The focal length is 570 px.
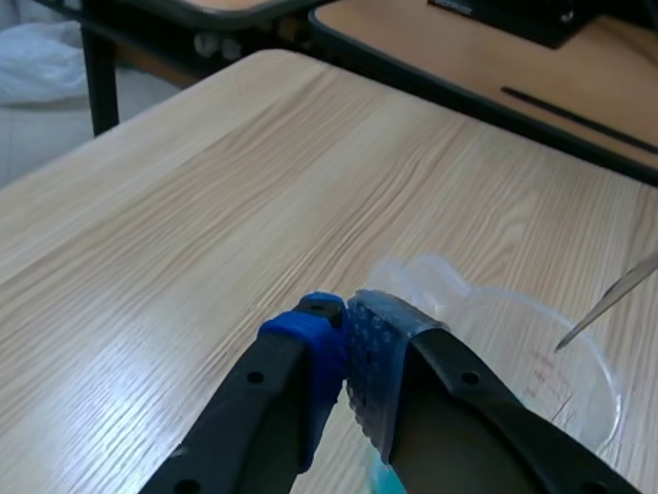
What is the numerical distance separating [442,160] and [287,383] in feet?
1.484

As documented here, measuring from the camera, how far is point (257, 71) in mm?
585

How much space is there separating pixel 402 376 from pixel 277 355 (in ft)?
0.064

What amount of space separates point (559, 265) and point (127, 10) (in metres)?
0.930

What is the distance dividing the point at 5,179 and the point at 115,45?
0.568 metres

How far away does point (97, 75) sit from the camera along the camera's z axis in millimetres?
1384

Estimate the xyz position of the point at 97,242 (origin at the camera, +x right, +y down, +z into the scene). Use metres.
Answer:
(-0.150, -0.003, 0.360)

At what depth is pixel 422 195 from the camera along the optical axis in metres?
0.463

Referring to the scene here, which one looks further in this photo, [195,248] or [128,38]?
[128,38]

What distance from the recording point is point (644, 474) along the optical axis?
0.973 ft

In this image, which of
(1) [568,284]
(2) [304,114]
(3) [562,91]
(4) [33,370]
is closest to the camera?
(4) [33,370]

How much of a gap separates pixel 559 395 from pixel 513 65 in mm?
546

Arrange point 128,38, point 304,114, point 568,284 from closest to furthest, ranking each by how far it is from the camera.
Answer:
point 568,284 → point 304,114 → point 128,38

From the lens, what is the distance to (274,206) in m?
0.420

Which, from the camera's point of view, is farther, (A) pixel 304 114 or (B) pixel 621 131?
(B) pixel 621 131

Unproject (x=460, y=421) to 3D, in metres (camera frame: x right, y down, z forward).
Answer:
(0.017, 0.023, 0.073)

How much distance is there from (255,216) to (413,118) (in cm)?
22.6

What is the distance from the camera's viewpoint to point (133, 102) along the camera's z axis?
5.940 feet

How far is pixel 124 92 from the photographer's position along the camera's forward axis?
1856 millimetres

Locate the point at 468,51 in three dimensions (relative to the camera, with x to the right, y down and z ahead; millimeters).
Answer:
(167, -234, 708)

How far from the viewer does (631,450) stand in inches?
12.10

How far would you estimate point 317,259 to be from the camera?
38.3 centimetres

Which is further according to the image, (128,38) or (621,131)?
(128,38)
